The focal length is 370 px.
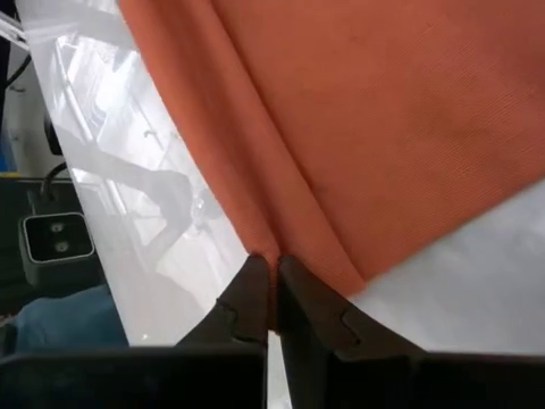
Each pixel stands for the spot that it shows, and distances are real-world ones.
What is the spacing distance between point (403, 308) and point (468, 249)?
0.024 meters

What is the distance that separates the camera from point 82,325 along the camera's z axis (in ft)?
2.318

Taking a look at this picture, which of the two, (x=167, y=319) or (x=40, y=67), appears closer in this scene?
(x=167, y=319)

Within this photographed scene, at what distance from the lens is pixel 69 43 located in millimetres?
298

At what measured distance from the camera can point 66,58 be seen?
30.6cm

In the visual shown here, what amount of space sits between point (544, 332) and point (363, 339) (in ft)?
0.167

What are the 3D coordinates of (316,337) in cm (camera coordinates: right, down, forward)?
(0.8, 2.4, 6.7)

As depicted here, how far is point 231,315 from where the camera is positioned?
68 mm

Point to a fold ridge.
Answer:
[217,148]

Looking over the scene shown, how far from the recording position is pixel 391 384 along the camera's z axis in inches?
1.72

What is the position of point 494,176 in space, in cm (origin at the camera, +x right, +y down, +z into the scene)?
(5.4, -0.7, 9.5)

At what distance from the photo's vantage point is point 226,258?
0.161 m

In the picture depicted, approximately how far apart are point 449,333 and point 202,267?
0.356ft

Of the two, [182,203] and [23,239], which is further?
[23,239]

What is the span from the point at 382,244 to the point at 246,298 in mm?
54

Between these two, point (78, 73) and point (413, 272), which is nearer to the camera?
point (413, 272)

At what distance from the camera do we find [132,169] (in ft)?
0.727

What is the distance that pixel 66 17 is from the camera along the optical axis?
0.998 feet
